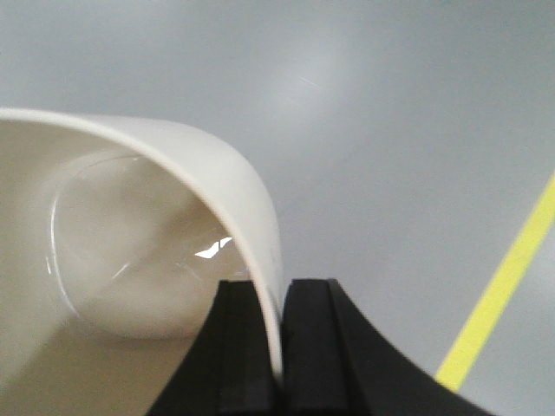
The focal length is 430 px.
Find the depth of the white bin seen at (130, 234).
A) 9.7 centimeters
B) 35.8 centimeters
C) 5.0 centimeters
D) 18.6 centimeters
D)

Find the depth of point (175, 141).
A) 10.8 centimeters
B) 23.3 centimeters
A)

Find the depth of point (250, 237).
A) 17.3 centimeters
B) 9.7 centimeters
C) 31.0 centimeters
B)

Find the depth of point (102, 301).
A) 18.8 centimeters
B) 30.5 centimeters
A)

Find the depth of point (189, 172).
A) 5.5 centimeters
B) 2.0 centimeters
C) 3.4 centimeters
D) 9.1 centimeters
D)

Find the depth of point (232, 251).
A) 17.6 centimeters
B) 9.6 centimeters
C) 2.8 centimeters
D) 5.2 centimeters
A)

